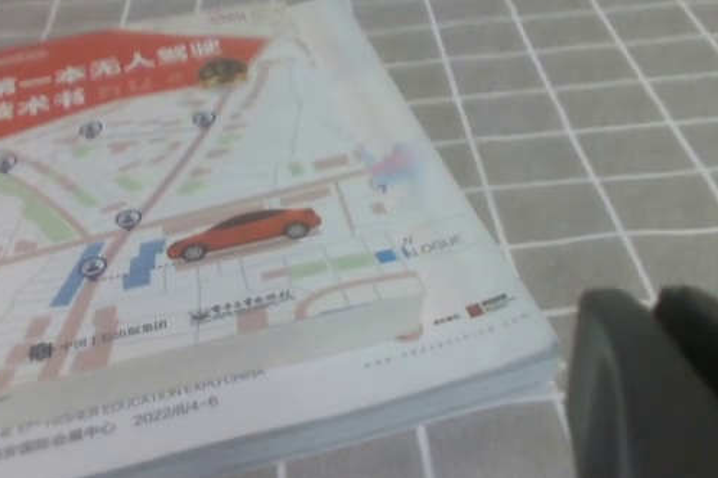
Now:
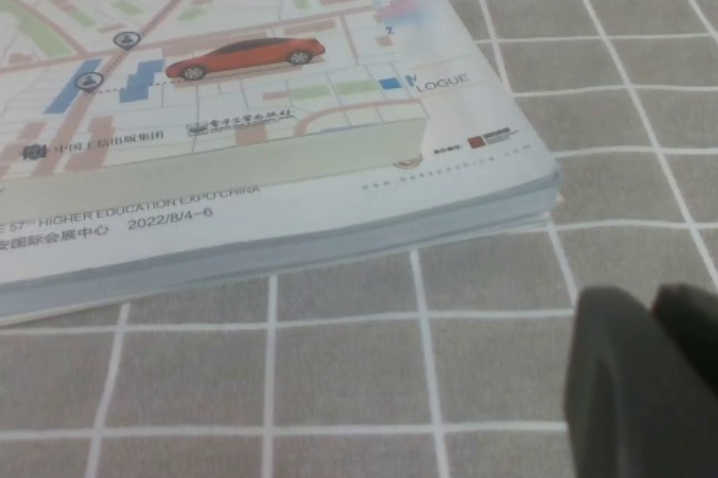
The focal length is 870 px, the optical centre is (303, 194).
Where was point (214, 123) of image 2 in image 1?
[216, 309]
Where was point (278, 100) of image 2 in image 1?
[277, 279]
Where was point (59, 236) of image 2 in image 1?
[67, 437]
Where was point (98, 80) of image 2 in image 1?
[102, 265]
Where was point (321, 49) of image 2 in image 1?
[317, 220]
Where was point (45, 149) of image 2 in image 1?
[51, 348]
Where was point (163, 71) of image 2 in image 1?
[165, 252]
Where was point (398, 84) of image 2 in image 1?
[393, 256]
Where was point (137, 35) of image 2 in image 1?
[138, 213]
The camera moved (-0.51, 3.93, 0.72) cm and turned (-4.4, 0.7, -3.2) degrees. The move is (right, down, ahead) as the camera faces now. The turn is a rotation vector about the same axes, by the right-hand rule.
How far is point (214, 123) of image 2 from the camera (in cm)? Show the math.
Match in image 1: (216, 309)
Lens distortion: small
Corrected for the turn = (216, 309) rotated by (4.4, -0.7, 3.2) degrees = (201, 236)
Disparity in y = 236 − 123 = 113 px
Pixels from centre = 236 − 194 = 42 px
Depth = (focal length × move down − pixels from centre × move ahead) / disparity = (870 × 3.93 − 42 × 0.72) / 113 = (3419.1 − 30.24) / 113 = 3388.86 / 113 = 30.0 cm
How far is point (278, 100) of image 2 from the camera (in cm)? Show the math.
Match in image 1: (277, 279)
Lens distortion: small
Corrected for the turn = (277, 279) rotated by (4.4, -0.7, 3.2) degrees = (264, 210)
Disparity in y = 210 − 100 = 110 px
Pixels from centre = 210 − 194 = 16 px
Depth = (focal length × move down − pixels from centre × move ahead) / disparity = (870 × 3.93 − 16 × 0.72) / 110 = (3419.1 − 11.52) / 110 = 3407.58 / 110 = 31.0 cm
